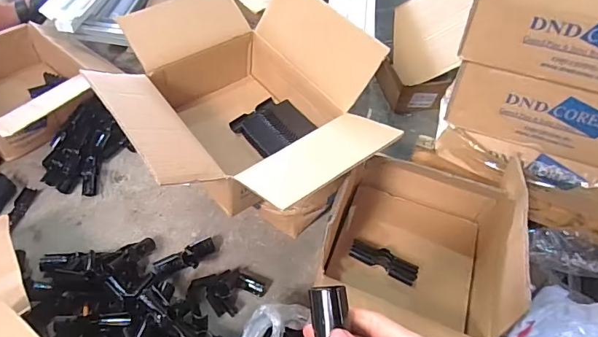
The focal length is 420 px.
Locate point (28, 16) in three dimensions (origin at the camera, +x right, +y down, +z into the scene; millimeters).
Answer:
(-818, -459, 1196)

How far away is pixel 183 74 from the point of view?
89.2 centimetres

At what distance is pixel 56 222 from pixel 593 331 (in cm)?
101.8

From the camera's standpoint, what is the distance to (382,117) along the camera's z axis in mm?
1235

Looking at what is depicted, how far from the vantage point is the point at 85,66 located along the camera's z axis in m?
1.031

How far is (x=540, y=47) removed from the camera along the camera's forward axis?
0.642m

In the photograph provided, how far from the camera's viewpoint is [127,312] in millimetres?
726

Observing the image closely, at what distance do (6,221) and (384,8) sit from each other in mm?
1341

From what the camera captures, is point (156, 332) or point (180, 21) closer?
point (156, 332)

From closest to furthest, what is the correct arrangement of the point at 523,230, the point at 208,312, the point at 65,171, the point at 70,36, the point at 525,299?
the point at 525,299 < the point at 523,230 < the point at 208,312 < the point at 65,171 < the point at 70,36

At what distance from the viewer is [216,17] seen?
0.903m

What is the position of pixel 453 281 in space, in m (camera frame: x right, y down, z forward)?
(0.294, 0.220, 0.860)

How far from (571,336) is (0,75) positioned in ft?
4.748

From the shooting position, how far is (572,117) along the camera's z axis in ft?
2.299

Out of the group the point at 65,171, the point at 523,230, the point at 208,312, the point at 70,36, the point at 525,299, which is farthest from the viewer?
the point at 70,36

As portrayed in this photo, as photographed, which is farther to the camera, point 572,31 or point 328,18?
point 328,18

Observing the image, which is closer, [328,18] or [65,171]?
[328,18]

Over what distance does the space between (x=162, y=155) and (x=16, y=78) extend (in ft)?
2.842

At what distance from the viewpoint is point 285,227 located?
0.916m

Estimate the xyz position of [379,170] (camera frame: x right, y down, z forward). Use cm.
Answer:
(17.1, 0.4, 95.8)

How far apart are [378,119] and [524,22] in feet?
2.022

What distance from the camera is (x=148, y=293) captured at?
0.735 m

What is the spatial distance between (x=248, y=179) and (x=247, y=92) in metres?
0.367
